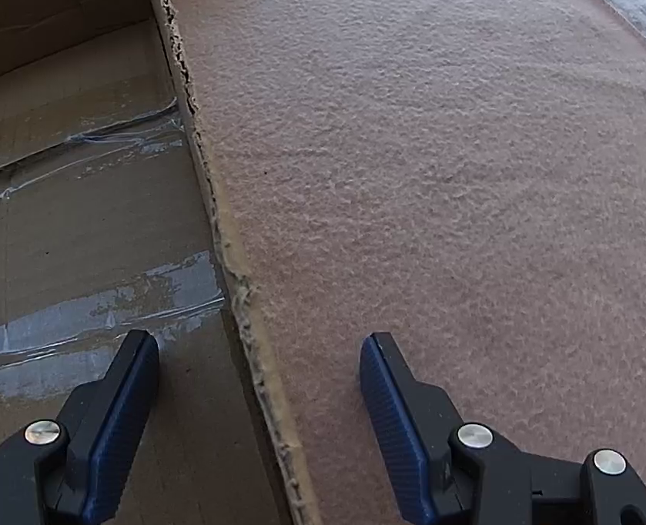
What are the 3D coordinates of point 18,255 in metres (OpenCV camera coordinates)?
(-0.106, 0.000, 0.142)

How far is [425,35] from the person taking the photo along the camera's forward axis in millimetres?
190

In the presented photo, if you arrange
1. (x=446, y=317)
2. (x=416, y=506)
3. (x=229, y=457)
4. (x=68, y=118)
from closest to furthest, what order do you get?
(x=416, y=506) → (x=229, y=457) → (x=446, y=317) → (x=68, y=118)

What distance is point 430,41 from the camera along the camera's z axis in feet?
0.616

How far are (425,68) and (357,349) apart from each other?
0.390 feet

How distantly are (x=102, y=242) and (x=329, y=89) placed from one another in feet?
0.335

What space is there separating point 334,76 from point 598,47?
0.138 metres

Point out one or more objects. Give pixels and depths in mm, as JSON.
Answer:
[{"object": "box", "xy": [241, 302], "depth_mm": 72}]

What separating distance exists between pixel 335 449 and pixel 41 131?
0.546ft

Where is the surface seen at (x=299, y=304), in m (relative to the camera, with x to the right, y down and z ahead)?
(-0.007, 0.012, 0.136)

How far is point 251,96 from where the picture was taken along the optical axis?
0.175 metres

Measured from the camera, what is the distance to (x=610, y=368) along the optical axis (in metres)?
0.123

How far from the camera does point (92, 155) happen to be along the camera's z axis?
161mm

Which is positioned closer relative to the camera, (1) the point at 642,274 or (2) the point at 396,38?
(1) the point at 642,274

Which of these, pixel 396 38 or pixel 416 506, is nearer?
pixel 416 506

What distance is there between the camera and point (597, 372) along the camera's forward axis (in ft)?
0.404

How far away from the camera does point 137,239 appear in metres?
0.144

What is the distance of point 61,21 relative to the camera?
0.184m
